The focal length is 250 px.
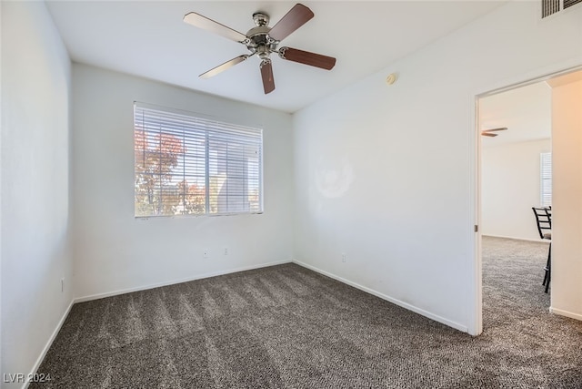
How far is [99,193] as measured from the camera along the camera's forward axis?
10.00 feet

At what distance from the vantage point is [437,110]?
248 cm

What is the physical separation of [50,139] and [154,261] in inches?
73.2

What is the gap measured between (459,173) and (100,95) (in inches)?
159

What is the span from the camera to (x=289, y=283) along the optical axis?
3.53 meters

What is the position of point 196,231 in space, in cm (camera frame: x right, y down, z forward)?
(-138, 55, 371)

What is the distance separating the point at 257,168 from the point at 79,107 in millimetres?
2432

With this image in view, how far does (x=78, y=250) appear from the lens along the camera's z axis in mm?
2930

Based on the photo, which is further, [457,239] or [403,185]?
[403,185]

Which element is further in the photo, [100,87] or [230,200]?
[230,200]

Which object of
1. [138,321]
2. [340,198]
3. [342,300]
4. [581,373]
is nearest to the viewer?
[581,373]

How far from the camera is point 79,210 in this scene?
2.93 m

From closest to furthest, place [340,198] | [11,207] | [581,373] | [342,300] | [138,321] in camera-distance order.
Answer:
[11,207], [581,373], [138,321], [342,300], [340,198]

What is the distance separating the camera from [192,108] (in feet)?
12.0

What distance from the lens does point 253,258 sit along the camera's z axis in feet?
13.9

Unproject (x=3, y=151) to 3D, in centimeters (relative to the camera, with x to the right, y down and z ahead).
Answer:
(-158, -23, 138)

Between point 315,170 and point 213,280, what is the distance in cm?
229

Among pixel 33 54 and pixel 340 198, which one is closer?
pixel 33 54

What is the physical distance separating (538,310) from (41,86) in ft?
16.6

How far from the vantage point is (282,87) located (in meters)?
3.46

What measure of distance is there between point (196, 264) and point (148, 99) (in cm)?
237

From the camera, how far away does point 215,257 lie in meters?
3.88

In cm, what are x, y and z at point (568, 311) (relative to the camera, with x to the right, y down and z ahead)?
(280, 117, 254)
